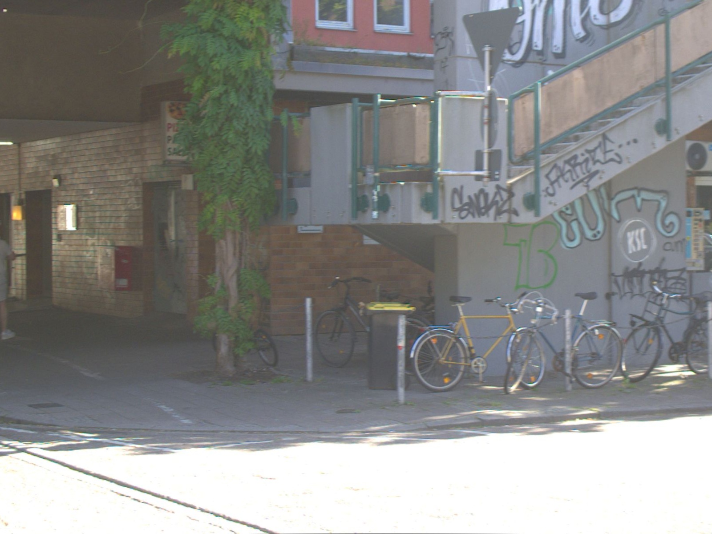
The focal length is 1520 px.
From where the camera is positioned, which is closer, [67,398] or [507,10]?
[67,398]

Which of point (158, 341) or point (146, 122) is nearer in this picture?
point (158, 341)

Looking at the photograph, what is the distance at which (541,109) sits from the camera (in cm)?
1620

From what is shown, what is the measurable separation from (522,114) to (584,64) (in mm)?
2606

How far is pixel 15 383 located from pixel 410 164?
17.6ft

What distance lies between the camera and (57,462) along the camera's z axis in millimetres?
11705

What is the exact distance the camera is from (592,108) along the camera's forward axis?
16.6 meters

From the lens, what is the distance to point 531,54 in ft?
58.7

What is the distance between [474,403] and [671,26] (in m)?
4.95

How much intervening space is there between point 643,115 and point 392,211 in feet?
12.9

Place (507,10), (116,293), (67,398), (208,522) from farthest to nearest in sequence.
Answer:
1. (116,293)
2. (507,10)
3. (67,398)
4. (208,522)

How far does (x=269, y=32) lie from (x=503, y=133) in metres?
3.34

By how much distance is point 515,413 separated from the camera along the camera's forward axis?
14.8 m

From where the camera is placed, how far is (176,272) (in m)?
25.2

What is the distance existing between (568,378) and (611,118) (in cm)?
286

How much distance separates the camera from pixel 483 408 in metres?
15.2

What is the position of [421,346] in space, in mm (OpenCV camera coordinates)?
(689, 831, 15970)

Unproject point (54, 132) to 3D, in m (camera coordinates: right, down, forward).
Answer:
(-5.36, -2.37, 27.21)

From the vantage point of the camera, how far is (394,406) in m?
15.3

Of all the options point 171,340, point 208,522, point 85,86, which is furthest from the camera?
point 85,86

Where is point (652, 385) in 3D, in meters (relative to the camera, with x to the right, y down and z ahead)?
(3.33, 1.32, 17.14)

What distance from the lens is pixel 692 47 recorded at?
17283 mm
